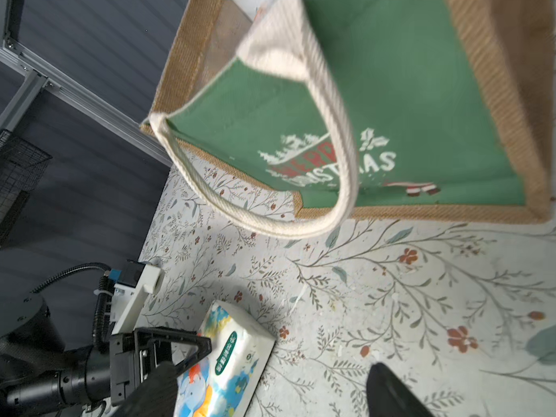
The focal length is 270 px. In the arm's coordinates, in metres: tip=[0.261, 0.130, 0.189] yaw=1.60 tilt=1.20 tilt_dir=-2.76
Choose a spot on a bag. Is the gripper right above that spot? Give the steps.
Bag: pixel (437, 60)
Where the gripper would land: (430, 403)
Gap right in the picture ~ 0.084 m
Gap up in the picture ~ 0.113 m
Picture right, in the arm's axes = (cos(yaw), sin(yaw)) = (cos(1.60), sin(1.60)) = (-0.029, 1.000)
Picture up, in the arm's axes = (-sin(yaw), cos(yaw)) = (-1.000, -0.029)
Move = gap right * picture right + gap up * picture up = 0.084 * (-0.029, 1.000) + 0.113 * (-1.000, -0.029) = (-0.115, 0.081) m
New position = tip + move = (0.261, 0.130) + (-0.115, 0.081) = (0.146, 0.211) m
Length of the move = sqrt((-0.115)**2 + 0.081**2) = 0.141 m
Lined up (within 0.02 m)? 0.141 >= 0.02, so no
